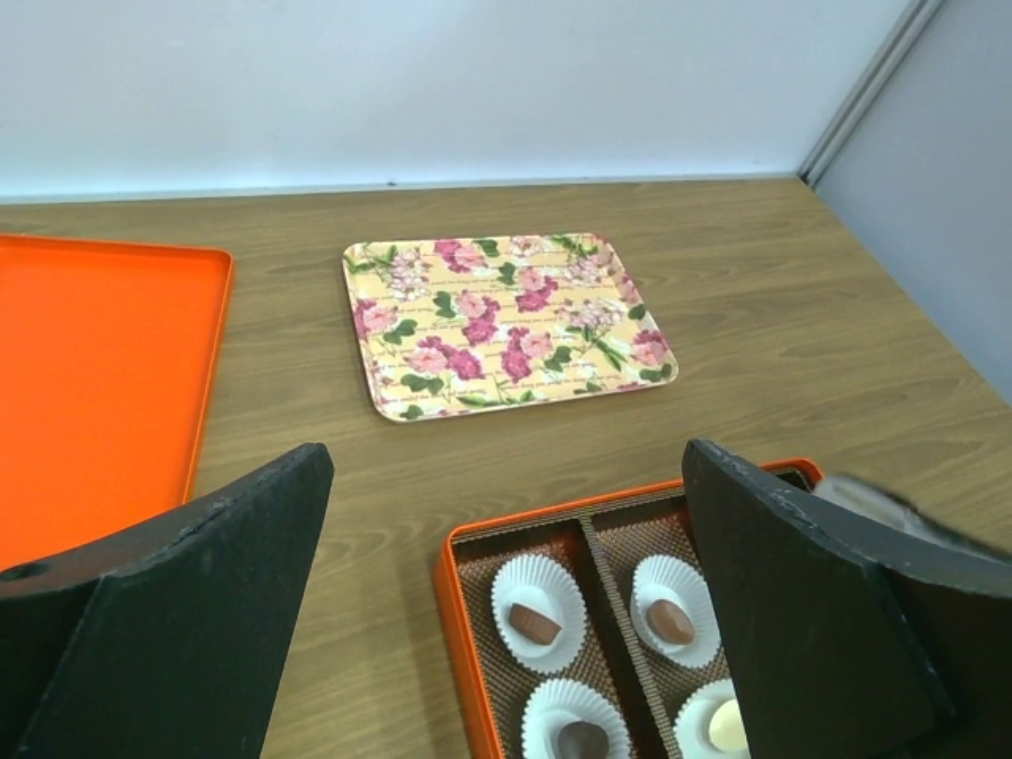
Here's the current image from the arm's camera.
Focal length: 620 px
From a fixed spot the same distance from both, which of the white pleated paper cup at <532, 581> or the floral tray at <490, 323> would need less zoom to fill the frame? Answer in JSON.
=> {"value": "the floral tray"}
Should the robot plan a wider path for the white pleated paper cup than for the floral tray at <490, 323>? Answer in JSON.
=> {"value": "no"}
